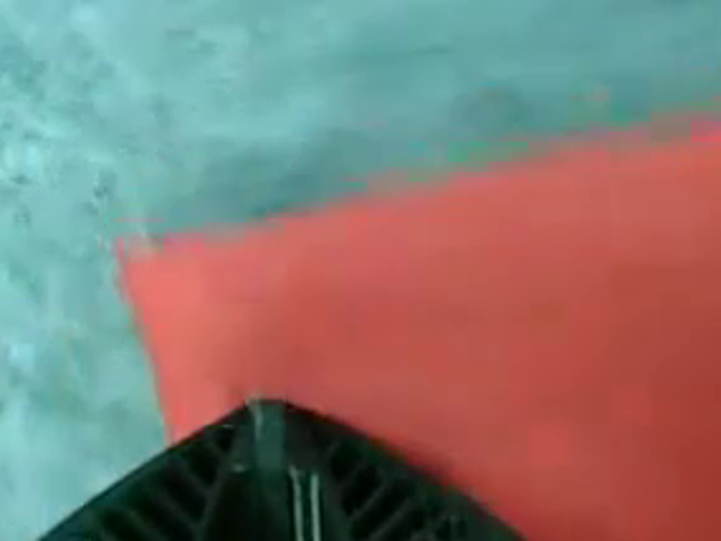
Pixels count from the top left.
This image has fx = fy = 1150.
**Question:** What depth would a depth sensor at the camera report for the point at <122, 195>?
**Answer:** Seen from the camera, the point at <122, 195> lies at a depth of 13.7 centimeters.

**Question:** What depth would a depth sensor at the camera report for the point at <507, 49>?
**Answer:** Seen from the camera, the point at <507, 49> lies at a depth of 14.0 centimeters.

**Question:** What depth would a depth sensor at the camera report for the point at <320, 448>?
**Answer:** Seen from the camera, the point at <320, 448> lies at a depth of 12.1 centimeters.

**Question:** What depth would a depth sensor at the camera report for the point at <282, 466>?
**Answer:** Seen from the camera, the point at <282, 466> lies at a depth of 11.8 centimeters.

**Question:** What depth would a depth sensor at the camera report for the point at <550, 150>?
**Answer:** Seen from the camera, the point at <550, 150> lies at a depth of 14.1 centimeters.

